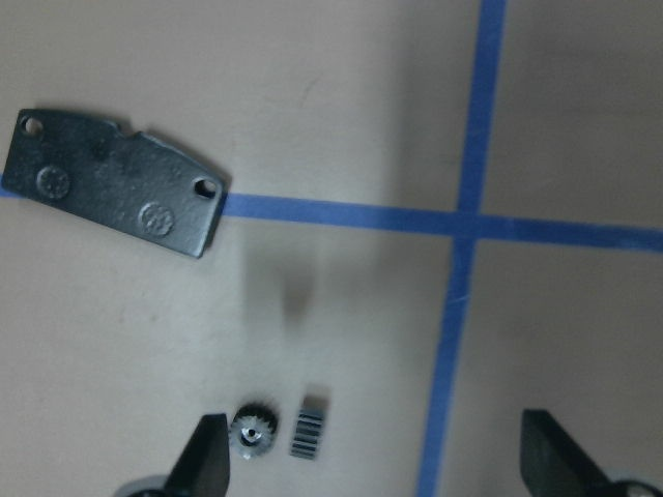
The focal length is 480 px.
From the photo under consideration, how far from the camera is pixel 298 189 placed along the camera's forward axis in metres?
0.204

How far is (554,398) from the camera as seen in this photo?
0.215m

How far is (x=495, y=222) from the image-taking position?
202 millimetres

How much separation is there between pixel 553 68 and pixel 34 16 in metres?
0.211

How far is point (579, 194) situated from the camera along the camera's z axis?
0.651 feet

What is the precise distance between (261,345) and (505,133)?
139 millimetres

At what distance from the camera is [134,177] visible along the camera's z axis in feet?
0.646

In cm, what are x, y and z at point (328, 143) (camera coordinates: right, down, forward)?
(-0.2, -4.5, 20.0)

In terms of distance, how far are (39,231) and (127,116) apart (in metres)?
0.066

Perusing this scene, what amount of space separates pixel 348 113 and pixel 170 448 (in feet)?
0.576

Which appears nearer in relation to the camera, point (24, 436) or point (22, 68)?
point (22, 68)

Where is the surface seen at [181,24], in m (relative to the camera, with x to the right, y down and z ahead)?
(-0.061, -0.091, 0.193)

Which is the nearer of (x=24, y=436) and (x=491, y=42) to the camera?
(x=491, y=42)

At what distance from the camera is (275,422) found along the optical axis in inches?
8.62

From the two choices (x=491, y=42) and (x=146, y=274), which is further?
(x=146, y=274)

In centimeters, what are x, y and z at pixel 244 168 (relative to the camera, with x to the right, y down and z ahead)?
(-3.8, -3.5, 20.3)

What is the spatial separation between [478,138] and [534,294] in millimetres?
71

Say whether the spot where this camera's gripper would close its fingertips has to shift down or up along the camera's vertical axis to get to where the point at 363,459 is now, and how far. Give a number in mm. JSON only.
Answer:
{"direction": "down", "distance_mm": 41}

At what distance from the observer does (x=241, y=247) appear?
210mm

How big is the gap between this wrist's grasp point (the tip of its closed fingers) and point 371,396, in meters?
0.060

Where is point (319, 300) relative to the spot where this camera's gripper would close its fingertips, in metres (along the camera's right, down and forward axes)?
(-0.019, -0.035, 0.052)

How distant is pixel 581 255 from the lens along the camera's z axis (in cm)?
20.3

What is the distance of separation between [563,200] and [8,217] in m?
0.239

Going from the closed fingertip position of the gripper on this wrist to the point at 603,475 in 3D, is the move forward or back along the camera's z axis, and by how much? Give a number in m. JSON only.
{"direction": "back", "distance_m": 0.048}

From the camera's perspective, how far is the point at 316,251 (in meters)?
0.208
